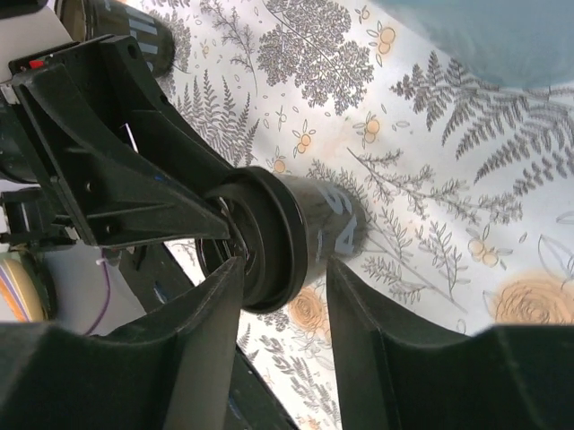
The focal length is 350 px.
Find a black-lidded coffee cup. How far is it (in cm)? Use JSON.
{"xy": [291, 223], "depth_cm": 17.9}
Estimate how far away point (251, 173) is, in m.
0.192
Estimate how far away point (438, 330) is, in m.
0.075
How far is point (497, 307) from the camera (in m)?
0.211
